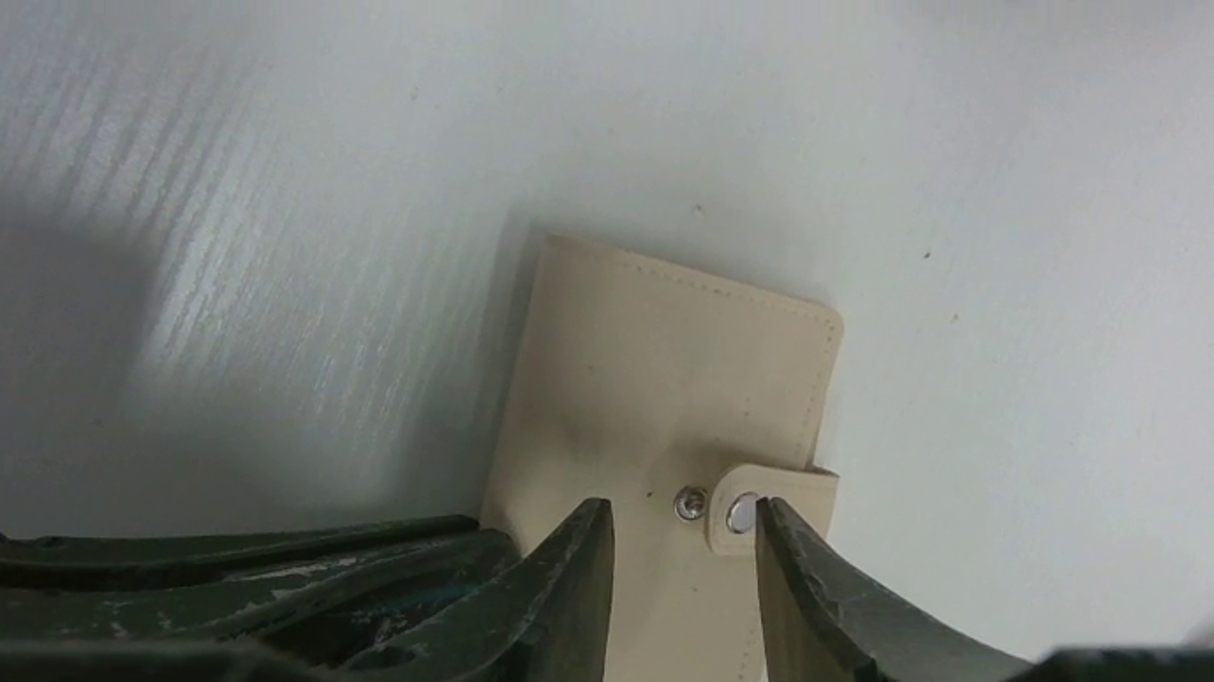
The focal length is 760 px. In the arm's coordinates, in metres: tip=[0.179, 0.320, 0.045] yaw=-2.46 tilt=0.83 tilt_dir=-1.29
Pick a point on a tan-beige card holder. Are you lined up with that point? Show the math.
Tan-beige card holder: at (675, 362)
Going straight down, the gripper lands at: (641, 486)
Error right in the picture: about 0.008 m
Error up in the picture: about 0.028 m
Picture right, in the arm's axes = (cos(yaw), sin(yaw)) = (cos(-2.46), sin(-2.46)) = (-0.777, -0.630)
Picture up, in the arm's axes = (-sin(yaw), cos(yaw)) = (0.630, -0.777)
Move = error right * picture right + error up * picture up = 0.008 * (-0.777, -0.630) + 0.028 * (0.630, -0.777) = (0.011, -0.027) m
Goal = tip + move = (0.179, 0.320) + (0.011, -0.027) = (0.190, 0.293) m
Length of the move = sqrt(0.011^2 + (-0.027)^2) = 0.029 m
Lined up (within 0.02 m)? 0.029 >= 0.02, so no
